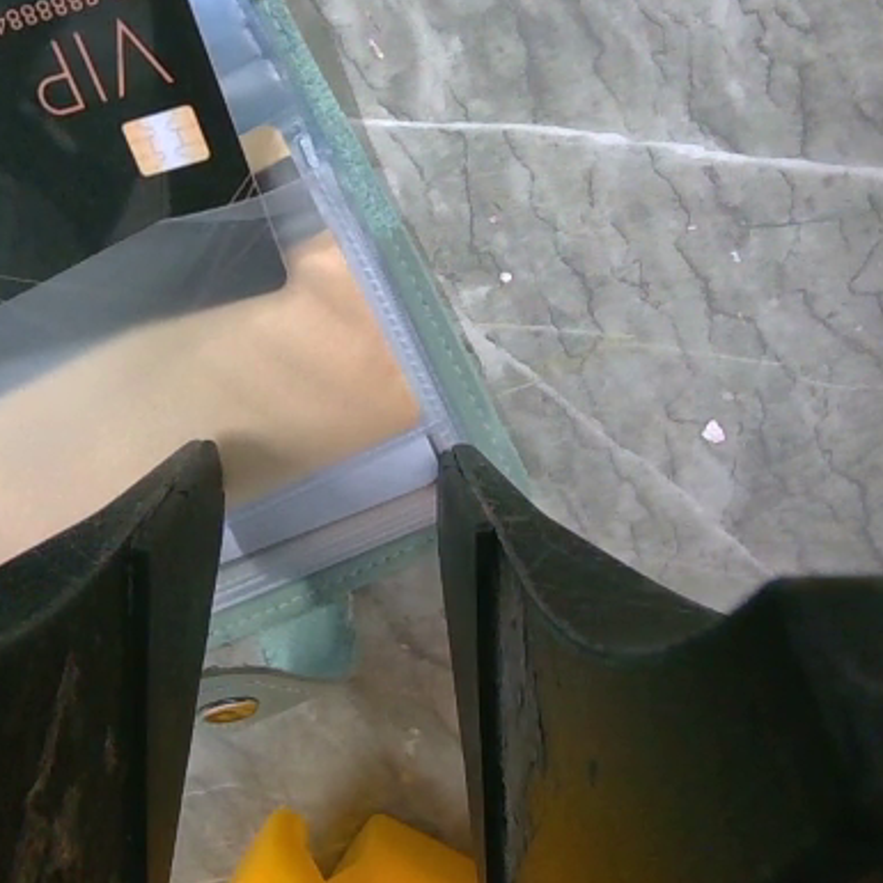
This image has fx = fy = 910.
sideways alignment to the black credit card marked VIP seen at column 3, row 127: left by 5cm
